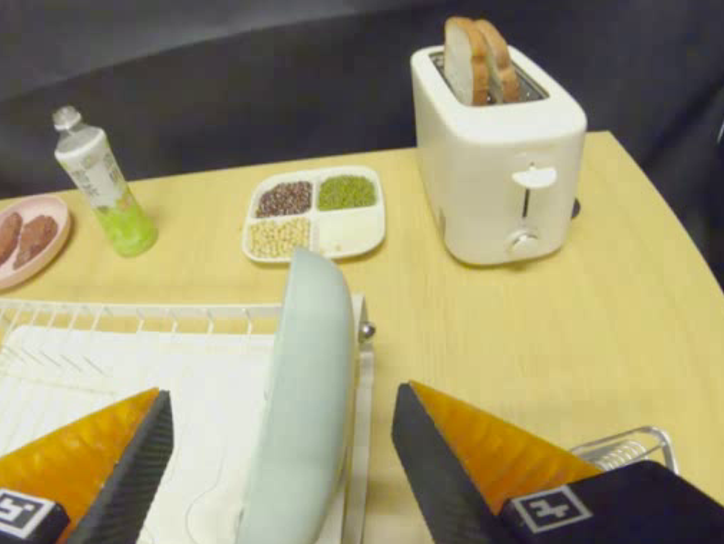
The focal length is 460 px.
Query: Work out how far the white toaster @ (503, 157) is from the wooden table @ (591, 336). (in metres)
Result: approx. 0.199 m
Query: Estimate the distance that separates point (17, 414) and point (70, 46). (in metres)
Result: approx. 0.557 m
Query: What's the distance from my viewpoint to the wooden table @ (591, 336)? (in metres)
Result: approx. 0.379 m
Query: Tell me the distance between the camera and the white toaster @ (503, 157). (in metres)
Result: approx. 0.348 m
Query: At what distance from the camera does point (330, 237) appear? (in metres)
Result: approx. 0.500 m
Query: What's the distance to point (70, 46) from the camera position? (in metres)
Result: approx. 0.477 m
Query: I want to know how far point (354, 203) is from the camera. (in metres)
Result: approx. 0.537 m
